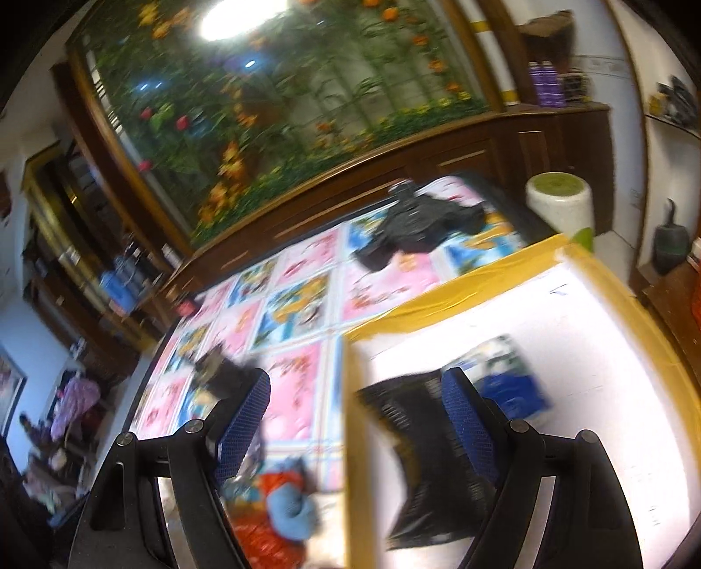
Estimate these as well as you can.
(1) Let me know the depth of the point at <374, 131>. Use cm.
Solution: About 101.7 centimetres.
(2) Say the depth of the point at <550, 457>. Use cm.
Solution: About 5.8 centimetres.
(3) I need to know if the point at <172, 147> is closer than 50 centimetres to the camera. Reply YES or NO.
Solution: NO.
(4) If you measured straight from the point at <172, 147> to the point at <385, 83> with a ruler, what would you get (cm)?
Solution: About 104.1 centimetres.
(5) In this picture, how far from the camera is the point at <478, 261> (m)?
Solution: About 0.277 metres.
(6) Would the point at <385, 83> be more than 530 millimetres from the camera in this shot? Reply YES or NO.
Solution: YES.
